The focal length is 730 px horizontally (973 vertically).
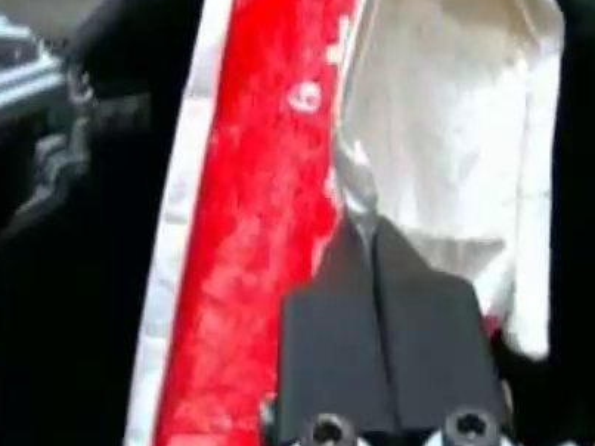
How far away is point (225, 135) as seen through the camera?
0.574 ft

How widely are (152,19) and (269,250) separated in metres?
0.147

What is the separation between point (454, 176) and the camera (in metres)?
0.168

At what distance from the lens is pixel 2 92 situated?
0.805 ft

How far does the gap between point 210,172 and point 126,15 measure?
0.130 m

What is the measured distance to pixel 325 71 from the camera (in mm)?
172

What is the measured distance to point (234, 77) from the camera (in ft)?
0.585

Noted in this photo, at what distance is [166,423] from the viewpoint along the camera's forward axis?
158 millimetres

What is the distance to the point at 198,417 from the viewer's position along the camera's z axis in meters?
0.157

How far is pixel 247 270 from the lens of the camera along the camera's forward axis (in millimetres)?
165

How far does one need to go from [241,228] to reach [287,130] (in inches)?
0.80

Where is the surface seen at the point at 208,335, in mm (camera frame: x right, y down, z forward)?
(-20, 19, 163)

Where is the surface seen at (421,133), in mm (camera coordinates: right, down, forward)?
(29, -16, 168)

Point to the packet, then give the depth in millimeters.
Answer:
(300, 99), 172 millimeters
